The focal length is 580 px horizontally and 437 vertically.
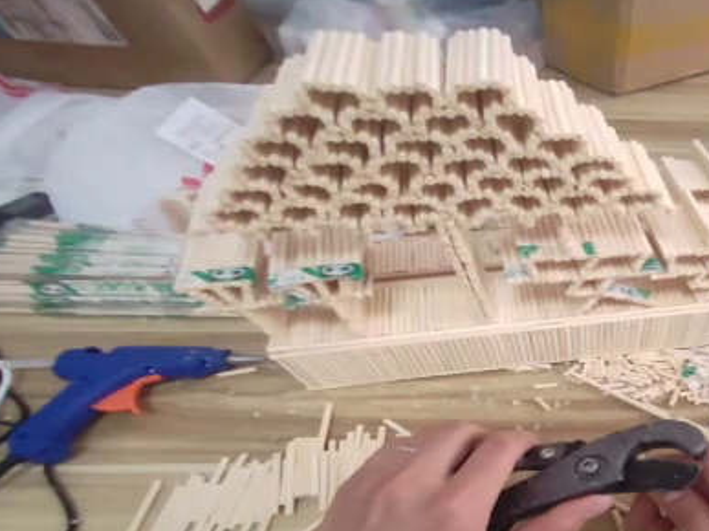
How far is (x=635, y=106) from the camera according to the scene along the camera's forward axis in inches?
28.40

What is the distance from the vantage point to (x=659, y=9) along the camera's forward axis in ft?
2.22

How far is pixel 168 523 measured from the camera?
1.262ft

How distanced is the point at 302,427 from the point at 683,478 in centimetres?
26.7

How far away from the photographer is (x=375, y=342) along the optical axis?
0.40m

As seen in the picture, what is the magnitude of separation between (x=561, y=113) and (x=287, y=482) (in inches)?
12.41

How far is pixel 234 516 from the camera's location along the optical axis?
373 millimetres

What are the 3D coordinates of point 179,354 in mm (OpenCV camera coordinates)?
(-112, 86, 482)

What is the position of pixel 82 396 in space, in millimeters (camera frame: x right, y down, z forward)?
(-166, 120, 475)

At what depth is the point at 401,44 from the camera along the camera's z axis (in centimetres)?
27.1

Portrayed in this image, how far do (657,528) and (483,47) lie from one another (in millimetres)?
302

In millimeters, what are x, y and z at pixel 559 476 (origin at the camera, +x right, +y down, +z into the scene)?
(88, 133, 254)

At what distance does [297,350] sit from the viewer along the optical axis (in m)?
0.41

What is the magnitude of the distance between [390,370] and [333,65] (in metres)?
0.25

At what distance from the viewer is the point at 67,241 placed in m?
0.61

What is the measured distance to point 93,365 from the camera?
49.3cm
